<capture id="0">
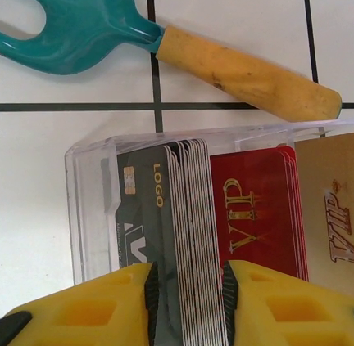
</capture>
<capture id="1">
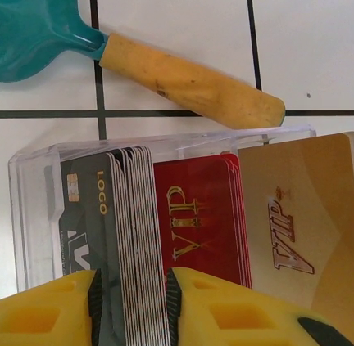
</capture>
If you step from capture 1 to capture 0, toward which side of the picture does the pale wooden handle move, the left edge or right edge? Right edge.
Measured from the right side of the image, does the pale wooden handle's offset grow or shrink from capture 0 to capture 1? Grow.
